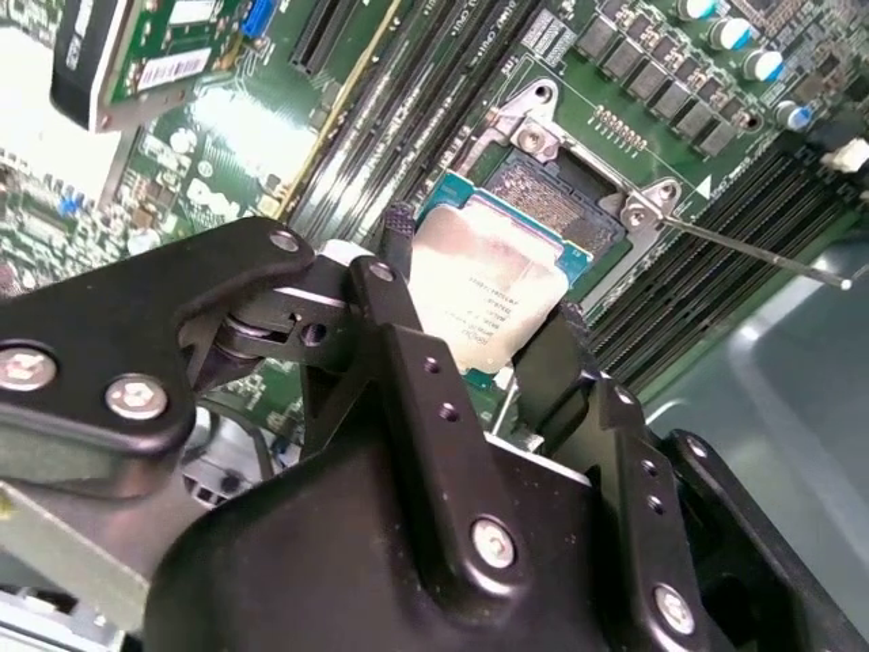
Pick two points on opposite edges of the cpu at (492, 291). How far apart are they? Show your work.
Real size ≈ 4.2 cm
Opposite edges: (413, 239), (542, 323)
Size in pixels = √((542 - 413)² + (323 - 239)²) = 154 px
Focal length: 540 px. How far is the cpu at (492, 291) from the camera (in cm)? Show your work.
Distance from the camera = focal length × real size / size in pixels = 540 × 4.2 / 154 = 14.7 cm
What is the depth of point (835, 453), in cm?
15.8
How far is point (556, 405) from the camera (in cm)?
12.9
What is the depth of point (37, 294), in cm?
6.6
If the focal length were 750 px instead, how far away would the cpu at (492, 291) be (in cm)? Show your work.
Distance from the camera = focal length × real size / size in pixels = 750 × 4.2 / 154 = 20.5 cm
